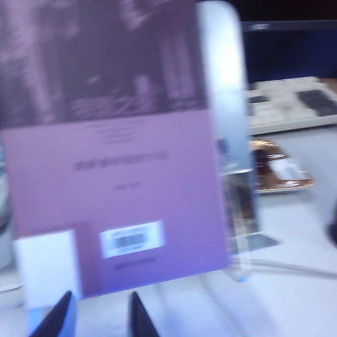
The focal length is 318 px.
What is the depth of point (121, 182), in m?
0.21
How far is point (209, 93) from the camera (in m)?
0.23
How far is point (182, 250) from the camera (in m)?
0.22
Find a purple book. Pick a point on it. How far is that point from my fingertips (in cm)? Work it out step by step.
Where the fingertips would meet: pixel (101, 296), depth: about 9.5 cm
Purple book: pixel (113, 175), depth: about 20.7 cm
Forward = object depth - fingertip depth = 20.7 - 9.5 = 11.2 cm
Right of the fingertips: about -0.4 cm
Down from the fingertips: about -3.4 cm
Straight-line distance = sqrt(forward^2 + right^2 + down^2) = sqrt(11.2^2 + (-0.4)^2 + (-3.4)^2) = 11.7 cm
